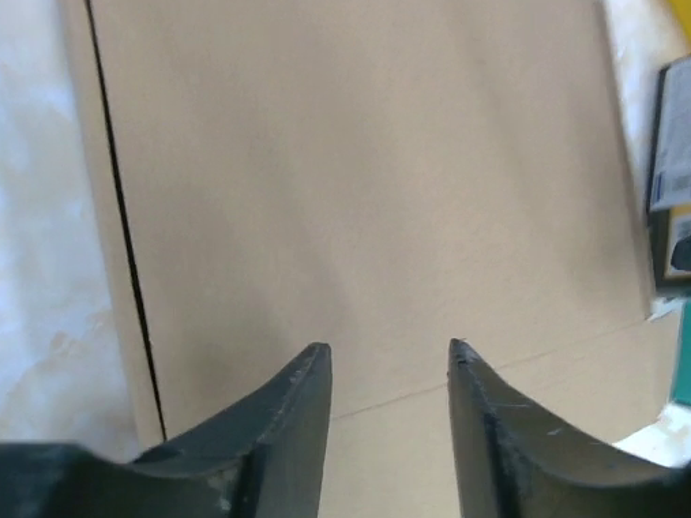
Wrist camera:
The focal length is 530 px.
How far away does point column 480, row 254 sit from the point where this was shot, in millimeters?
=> Somewhere near 233mm.
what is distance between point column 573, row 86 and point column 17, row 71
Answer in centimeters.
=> 25.1cm or so.
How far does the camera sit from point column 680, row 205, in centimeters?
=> I'd say 36.2cm.
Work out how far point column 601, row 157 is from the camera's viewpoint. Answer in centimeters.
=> Roughly 27.8cm.
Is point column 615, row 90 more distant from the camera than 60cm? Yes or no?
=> No.
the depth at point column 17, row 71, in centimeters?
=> It's roughly 21.7cm from the lens.
